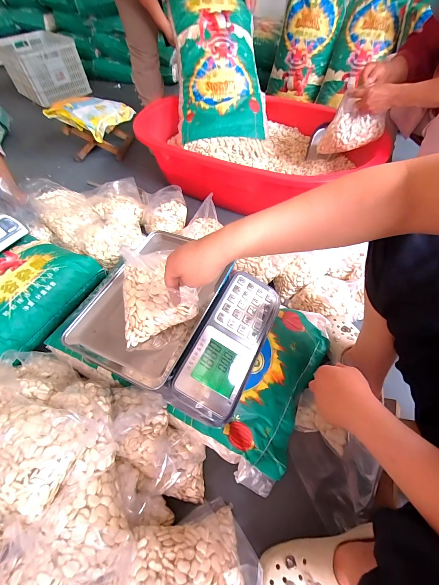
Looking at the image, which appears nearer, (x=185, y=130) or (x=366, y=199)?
(x=366, y=199)

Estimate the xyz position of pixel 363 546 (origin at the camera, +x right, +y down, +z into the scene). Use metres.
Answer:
(0.233, 0.412, 0.441)

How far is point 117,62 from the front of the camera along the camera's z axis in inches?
84.48

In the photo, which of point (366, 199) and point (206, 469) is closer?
point (366, 199)

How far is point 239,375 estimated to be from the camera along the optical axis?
0.534 metres

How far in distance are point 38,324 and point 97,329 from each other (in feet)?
1.058

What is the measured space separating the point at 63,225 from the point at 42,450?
0.758 meters

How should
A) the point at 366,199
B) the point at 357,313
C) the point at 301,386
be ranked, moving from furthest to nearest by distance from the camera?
1. the point at 357,313
2. the point at 301,386
3. the point at 366,199

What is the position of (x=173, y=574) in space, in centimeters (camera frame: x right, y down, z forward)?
(-7.3, 44.8, 43.4)

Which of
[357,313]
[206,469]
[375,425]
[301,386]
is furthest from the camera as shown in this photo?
[357,313]

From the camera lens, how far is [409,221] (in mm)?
282

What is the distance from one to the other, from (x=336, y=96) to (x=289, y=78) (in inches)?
11.33

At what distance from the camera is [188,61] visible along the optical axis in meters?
1.119

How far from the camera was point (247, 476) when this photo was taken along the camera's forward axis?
1.725 feet

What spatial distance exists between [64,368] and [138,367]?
30.6 cm

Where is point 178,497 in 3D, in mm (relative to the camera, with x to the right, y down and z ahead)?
(-83, 417, 554)

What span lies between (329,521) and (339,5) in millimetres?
2033

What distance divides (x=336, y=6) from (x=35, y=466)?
206.1cm

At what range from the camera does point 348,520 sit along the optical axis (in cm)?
54.3

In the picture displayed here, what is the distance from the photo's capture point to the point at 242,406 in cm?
54.8

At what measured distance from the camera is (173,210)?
3.278 feet

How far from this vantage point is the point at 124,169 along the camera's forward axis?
1.423 m

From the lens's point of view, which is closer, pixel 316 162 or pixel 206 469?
pixel 206 469
